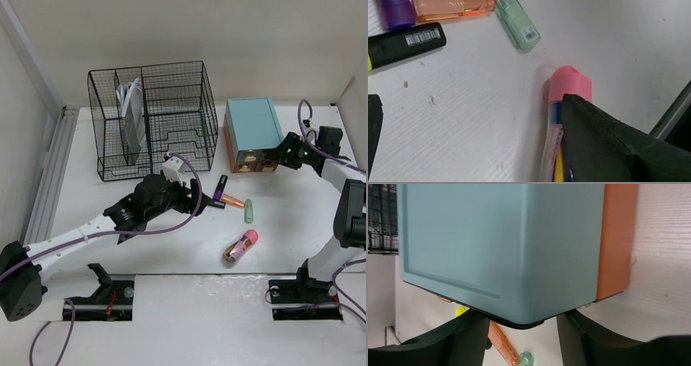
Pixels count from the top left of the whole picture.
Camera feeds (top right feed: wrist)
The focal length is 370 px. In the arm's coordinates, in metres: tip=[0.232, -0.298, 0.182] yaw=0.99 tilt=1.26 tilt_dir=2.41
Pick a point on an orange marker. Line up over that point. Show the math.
Orange marker: at (453, 5)
Going straight down, the gripper lands at: (390, 145)
Offset right in the picture ≈ 0.046 m
Offset up in the picture ≈ 0.130 m
Picture right, in the arm's axes = (cos(yaw), sin(yaw)) = (cos(0.99), sin(0.99)) = (0.549, 0.836)
Picture up, in the arm's axes = (-sin(yaw), cos(yaw)) = (-0.836, 0.549)
Move = offset right * picture right + offset up * picture up = 0.046 * (0.549, 0.836) + 0.130 * (-0.836, 0.549) = (-0.083, 0.110) m
Goal = tip + move = (0.232, -0.298) + (-0.083, 0.110) = (0.149, -0.188) m
Length of the move = sqrt((-0.083)^2 + 0.110^2) = 0.138 m
Lined up before the move (within 0.02 m)? 0.138 >= 0.02, so no
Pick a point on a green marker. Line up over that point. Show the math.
Green marker: at (511, 12)
Going straight down, the gripper lands at: (390, 145)
Offset right in the picture ≈ 0.110 m
Offset up in the picture ≈ 0.135 m
Picture right, in the arm's axes = (cos(yaw), sin(yaw)) = (cos(0.99), sin(0.99)) = (0.549, 0.836)
Picture up, in the arm's axes = (-sin(yaw), cos(yaw)) = (-0.836, 0.549)
Move = offset right * picture right + offset up * picture up = 0.110 * (0.549, 0.836) + 0.135 * (-0.836, 0.549) = (-0.052, 0.166) m
Goal = tip + move = (0.232, -0.298) + (-0.052, 0.166) = (0.180, -0.132) m
Length of the move = sqrt((-0.052)^2 + 0.166^2) = 0.174 m
Lined up before the move (within 0.02 m)? 0.174 >= 0.02, so no
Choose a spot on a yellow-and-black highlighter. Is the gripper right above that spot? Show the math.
Yellow-and-black highlighter: at (383, 49)
Going straight down, the gripper lands at: (390, 145)
Offset right in the picture ≈ -0.015 m
Offset up in the picture ≈ 0.075 m
Picture right, in the arm's axes = (cos(yaw), sin(yaw)) = (cos(0.99), sin(0.99)) = (0.549, 0.836)
Picture up, in the arm's axes = (-sin(yaw), cos(yaw)) = (-0.836, 0.549)
Move = offset right * picture right + offset up * picture up = -0.015 * (0.549, 0.836) + 0.075 * (-0.836, 0.549) = (-0.071, 0.029) m
Goal = tip + move = (0.232, -0.298) + (-0.071, 0.029) = (0.161, -0.269) m
Length of the move = sqrt((-0.071)^2 + 0.029^2) = 0.077 m
Lined up (within 0.02 m)? 0.077 >= 0.02, so no
